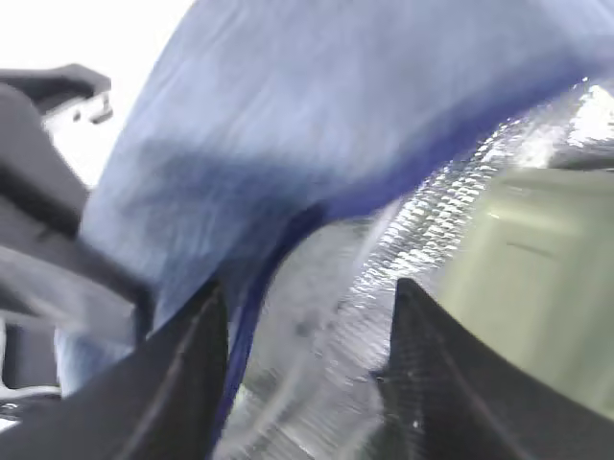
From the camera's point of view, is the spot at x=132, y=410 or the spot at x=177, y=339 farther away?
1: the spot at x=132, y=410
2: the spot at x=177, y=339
2
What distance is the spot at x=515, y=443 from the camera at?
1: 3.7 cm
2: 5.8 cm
2
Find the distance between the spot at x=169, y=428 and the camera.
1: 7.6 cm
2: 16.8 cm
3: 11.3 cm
1
